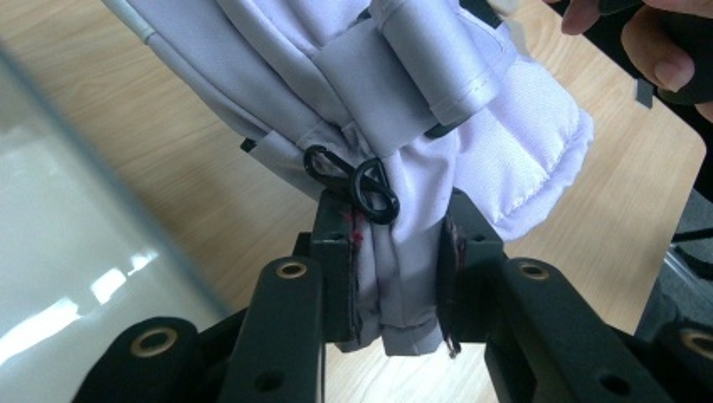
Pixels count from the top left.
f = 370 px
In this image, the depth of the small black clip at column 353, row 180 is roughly 0.088 m.
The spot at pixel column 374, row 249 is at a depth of 0.093 m.
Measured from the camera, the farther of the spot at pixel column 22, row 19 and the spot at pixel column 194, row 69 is the spot at pixel column 22, row 19.
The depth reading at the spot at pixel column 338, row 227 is 0.083 m.
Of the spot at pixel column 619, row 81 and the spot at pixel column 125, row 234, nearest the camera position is the spot at pixel column 125, row 234.
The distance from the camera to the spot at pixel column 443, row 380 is 0.232 m.
